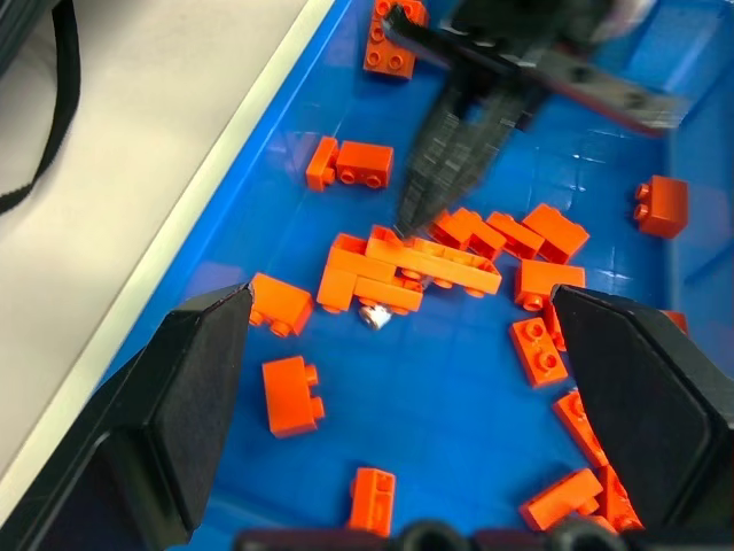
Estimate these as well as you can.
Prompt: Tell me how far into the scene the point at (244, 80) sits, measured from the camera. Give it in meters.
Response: Roughly 0.316 meters.

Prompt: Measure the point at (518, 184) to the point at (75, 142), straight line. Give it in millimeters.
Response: Roughly 276 millimeters.

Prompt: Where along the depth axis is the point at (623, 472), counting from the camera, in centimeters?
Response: Roughly 7.7 centimeters.

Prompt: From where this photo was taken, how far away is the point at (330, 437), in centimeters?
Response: Roughly 19.3 centimeters.

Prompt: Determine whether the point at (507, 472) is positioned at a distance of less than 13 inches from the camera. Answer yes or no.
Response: Yes.

